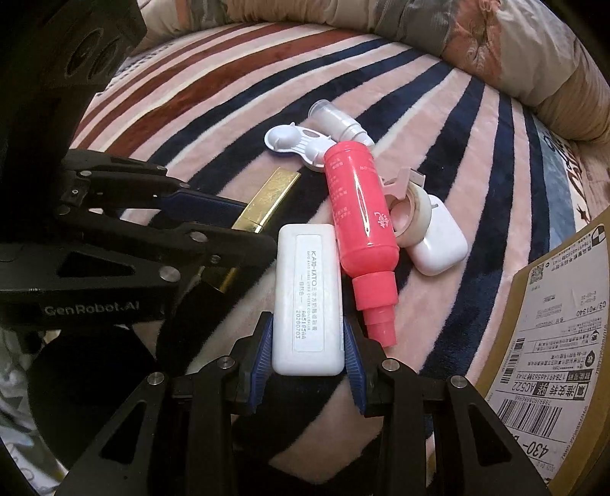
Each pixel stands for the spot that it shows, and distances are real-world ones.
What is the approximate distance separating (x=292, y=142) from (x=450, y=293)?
0.499 feet

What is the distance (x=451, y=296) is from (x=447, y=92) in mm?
306

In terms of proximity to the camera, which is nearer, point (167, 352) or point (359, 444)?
point (359, 444)

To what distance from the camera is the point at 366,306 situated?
109 mm

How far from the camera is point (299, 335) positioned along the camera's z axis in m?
0.105

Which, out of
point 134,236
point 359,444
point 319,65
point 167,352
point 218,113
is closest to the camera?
point 134,236

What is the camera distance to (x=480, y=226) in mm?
144

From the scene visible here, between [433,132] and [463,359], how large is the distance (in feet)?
0.660

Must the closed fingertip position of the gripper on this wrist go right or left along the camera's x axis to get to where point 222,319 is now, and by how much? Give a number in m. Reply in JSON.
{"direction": "left", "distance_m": 0.049}

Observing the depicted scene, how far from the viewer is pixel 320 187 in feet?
0.515

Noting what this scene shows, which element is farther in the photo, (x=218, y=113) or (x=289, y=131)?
(x=218, y=113)

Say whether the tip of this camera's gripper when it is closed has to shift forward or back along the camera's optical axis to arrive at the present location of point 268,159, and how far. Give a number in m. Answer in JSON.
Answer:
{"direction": "forward", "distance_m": 0.038}

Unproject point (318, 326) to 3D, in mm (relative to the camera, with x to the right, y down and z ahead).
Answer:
(6, 31, 106)

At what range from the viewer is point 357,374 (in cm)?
7.9

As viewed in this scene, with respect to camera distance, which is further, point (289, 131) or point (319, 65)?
point (319, 65)

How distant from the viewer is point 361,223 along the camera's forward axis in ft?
0.374

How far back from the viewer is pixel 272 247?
126 mm

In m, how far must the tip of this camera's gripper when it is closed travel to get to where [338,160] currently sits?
0.097

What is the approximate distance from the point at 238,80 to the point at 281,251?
255 millimetres

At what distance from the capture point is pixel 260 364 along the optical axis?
0.277 ft

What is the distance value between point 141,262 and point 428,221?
0.135m

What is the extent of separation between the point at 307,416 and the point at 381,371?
0.189ft

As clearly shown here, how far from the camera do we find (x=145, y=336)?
0.410 ft

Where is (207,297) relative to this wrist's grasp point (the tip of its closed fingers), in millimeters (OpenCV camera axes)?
(-59, -14, 2)

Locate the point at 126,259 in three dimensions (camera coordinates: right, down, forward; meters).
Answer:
(-0.057, 0.000, 0.060)

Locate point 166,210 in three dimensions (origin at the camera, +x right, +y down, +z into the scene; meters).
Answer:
(-0.077, -0.028, 0.112)

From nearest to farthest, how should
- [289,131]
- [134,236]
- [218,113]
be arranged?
[134,236], [289,131], [218,113]
